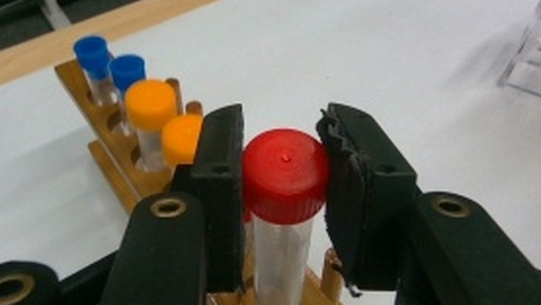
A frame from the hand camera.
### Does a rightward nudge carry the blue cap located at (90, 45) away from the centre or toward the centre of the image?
toward the centre

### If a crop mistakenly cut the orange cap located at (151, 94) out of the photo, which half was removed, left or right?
left

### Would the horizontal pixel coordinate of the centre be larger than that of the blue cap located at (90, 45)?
yes

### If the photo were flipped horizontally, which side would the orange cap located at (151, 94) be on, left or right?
right

